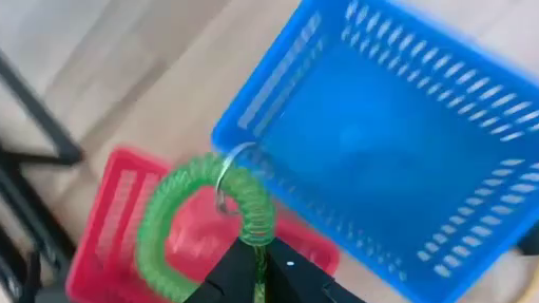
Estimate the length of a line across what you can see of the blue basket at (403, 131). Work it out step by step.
Actual size ≈ 15.0 cm
Edges: (277, 41), (525, 230)
Size in the image = √((525 − 277)² + (230 − 41)²) = 312 px
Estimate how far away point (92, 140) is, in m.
0.290
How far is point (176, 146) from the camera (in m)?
0.267
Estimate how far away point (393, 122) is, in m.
0.217
